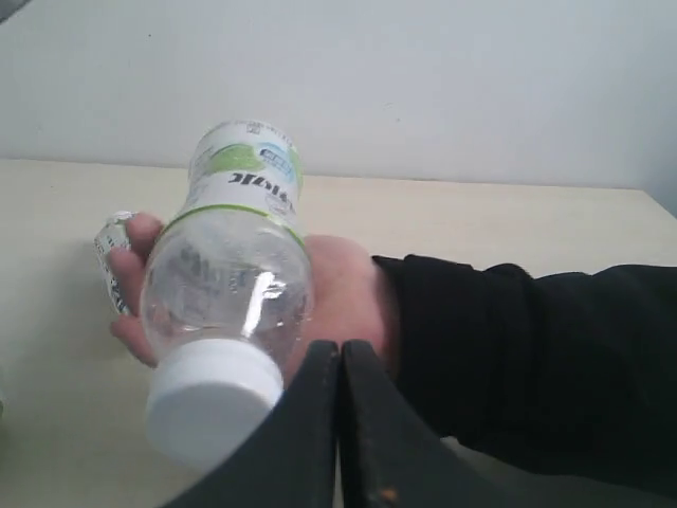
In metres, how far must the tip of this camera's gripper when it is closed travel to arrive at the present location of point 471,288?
0.154

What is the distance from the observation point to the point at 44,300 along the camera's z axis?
0.452m

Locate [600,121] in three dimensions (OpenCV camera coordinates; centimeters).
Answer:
(32.0, -13.8, 64.1)

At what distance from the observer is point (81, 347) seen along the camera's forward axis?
0.405 m

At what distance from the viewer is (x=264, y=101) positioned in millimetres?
649

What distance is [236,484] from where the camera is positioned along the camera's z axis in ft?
0.211

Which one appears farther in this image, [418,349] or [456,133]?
[456,133]

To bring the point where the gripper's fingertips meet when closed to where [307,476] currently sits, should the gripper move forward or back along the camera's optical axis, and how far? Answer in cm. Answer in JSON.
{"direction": "back", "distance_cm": 5.4}

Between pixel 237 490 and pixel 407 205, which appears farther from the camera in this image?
pixel 407 205

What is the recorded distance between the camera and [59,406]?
1.166ft

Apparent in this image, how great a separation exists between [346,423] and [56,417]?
12.74 inches

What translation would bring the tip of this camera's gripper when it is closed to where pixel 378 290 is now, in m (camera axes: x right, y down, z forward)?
(0.021, -0.004, 0.137)

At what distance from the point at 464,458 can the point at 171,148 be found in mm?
532

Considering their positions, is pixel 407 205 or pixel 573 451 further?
pixel 407 205

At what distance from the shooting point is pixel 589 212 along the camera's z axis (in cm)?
64.8

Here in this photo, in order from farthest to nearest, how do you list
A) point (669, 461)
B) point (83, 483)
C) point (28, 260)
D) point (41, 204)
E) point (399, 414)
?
point (41, 204)
point (28, 260)
point (83, 483)
point (669, 461)
point (399, 414)

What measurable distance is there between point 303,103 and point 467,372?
0.474 m

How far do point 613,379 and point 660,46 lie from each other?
50.1cm

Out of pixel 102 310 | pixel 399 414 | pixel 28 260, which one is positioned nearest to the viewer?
pixel 399 414

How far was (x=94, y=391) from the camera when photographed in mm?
369

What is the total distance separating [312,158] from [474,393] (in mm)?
491

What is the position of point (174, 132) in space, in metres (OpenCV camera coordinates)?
(-0.212, -0.132, 0.681)

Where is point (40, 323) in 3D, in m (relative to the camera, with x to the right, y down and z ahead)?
(-0.240, 0.072, 0.426)

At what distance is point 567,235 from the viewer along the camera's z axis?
1.958 ft

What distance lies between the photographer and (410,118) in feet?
2.137

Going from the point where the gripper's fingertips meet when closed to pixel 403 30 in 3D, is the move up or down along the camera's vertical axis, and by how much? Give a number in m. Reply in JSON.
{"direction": "up", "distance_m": 0.261}

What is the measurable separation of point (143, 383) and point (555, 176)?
22.06 inches
